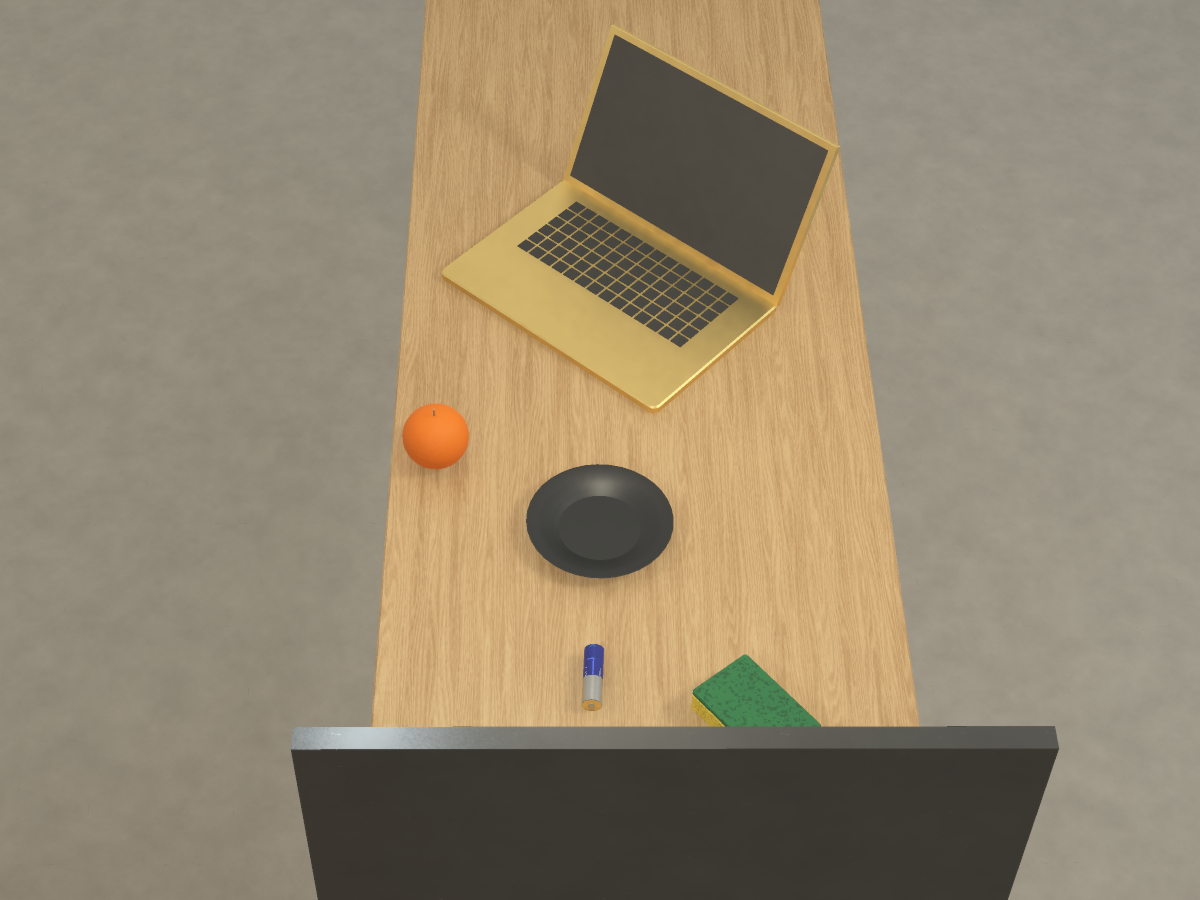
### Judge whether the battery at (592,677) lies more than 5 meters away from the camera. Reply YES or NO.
NO

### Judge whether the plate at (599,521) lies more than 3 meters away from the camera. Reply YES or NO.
NO

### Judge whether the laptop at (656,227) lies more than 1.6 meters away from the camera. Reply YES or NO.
YES

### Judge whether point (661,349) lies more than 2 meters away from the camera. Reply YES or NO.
YES

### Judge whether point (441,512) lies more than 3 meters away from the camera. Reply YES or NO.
NO

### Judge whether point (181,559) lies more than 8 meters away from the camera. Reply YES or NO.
NO

